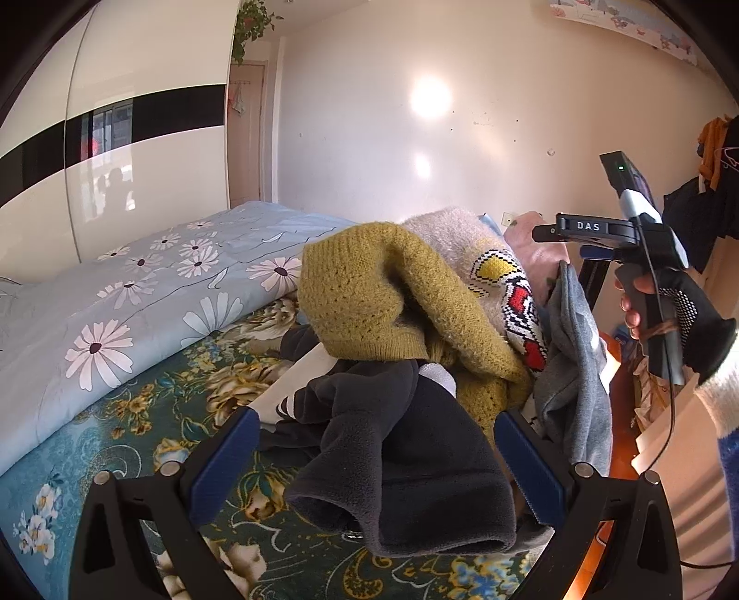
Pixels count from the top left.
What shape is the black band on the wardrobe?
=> It is a long horizontal strip.
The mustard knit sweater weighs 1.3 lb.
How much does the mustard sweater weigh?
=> 1.3 lb
Which is closer to where the photo was taken from, the dark fleece garment located at <406, 443> or the light blue floral quilt located at <138, 286>? Reply in plain English.
=> The dark fleece garment is nearer.
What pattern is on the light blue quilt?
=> Large daisy-like flowers
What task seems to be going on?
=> Someone seems to be sorting or tidying a pile of clothes on a bed with hand-held grippers.
